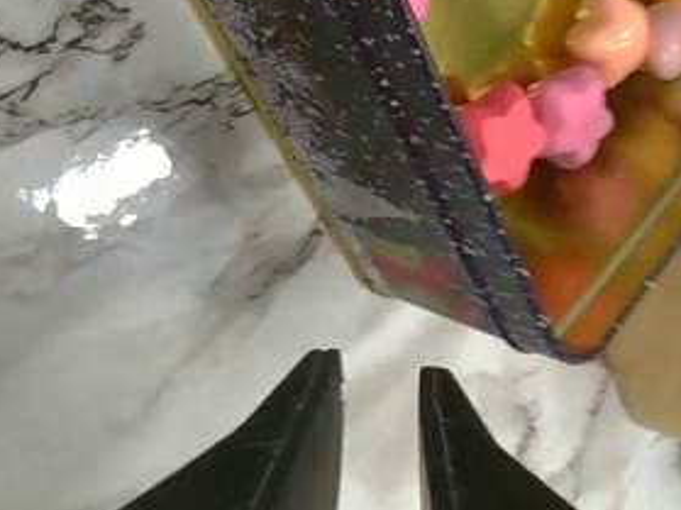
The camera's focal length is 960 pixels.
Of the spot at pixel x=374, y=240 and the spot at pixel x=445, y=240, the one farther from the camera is the spot at pixel x=374, y=240.
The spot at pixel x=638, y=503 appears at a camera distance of 316 millimeters.
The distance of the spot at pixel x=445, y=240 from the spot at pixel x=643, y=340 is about 127 millimeters.
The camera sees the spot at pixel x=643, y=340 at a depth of 258 millimeters.
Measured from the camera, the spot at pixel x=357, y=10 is 124 millimeters away.
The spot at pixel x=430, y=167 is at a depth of 140 millimeters.
